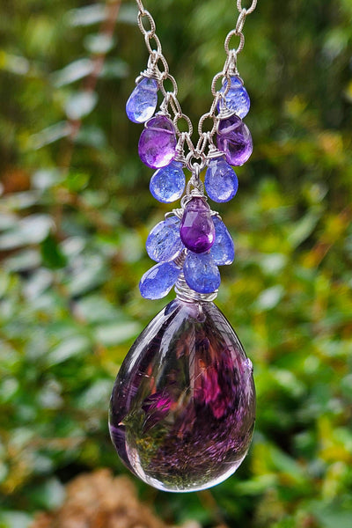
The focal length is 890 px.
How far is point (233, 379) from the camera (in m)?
0.141
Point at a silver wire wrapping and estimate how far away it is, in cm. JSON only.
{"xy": [191, 293], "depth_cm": 14.3}
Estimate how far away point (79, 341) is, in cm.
21.7
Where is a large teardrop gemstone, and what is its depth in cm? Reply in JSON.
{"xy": [183, 399], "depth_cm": 13.7}
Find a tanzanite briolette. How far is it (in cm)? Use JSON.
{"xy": [143, 100], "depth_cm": 14.3}
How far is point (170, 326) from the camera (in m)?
0.142
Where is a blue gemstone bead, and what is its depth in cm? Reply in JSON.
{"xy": [222, 244], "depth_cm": 14.6}
